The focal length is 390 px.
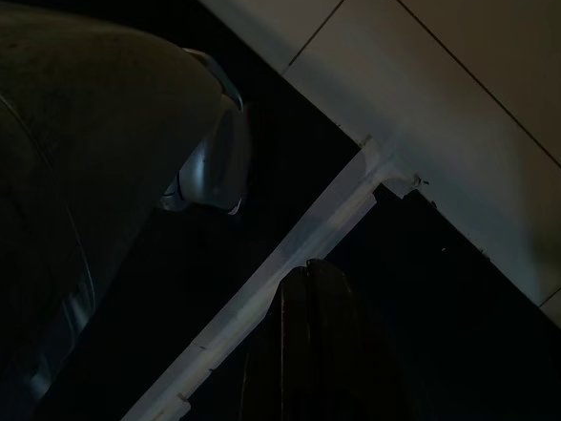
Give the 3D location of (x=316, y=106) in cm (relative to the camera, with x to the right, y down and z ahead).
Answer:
(5.4, -15.8, 58.3)

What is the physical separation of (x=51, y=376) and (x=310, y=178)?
517mm

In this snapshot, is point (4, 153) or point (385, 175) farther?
point (385, 175)

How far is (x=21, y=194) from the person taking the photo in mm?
87

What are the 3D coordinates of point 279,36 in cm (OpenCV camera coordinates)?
(-0.3, -26.0, 57.2)

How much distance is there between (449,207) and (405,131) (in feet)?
0.46

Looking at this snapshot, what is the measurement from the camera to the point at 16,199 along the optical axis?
86 millimetres

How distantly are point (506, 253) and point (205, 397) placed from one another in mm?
560

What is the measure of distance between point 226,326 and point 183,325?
0.240 ft

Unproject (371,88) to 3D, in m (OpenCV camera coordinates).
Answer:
(0.137, -0.184, 0.579)

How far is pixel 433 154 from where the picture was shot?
590 millimetres

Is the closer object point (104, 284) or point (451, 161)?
point (104, 284)

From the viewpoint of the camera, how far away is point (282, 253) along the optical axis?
2.018 ft

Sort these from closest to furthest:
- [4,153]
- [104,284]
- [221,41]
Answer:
[4,153] < [104,284] < [221,41]

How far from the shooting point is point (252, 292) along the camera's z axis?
2.053ft

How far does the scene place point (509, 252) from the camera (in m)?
0.62

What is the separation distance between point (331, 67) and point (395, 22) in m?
0.11

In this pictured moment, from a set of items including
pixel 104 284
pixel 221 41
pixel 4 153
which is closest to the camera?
pixel 4 153

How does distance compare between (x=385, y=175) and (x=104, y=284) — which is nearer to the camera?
(x=104, y=284)

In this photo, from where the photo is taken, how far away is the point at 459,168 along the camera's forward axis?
0.59 meters

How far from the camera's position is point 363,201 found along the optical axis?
0.60 m

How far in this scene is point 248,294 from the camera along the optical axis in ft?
2.06

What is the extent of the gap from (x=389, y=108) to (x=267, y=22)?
22.3cm
